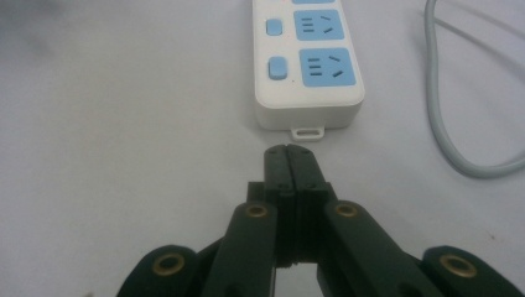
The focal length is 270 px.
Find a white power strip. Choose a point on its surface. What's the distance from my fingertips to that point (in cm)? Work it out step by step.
Where the fingertips would meet: pixel (283, 164), depth ~ 11.2 cm
White power strip: pixel (308, 82), depth ~ 17.5 cm
Forward = object depth - fingertip depth = 17.5 - 11.2 = 6.3 cm
Right of the fingertips ~ 2.2 cm
Down from the fingertips ~ -5.0 cm
Distance = sqrt(forward**2 + right**2 + down**2) = sqrt(6.3**2 + 2.2**2 + (-5.0)**2) = 8.3 cm
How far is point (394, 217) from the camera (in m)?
0.163
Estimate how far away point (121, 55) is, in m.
0.230
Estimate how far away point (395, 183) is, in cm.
17.3
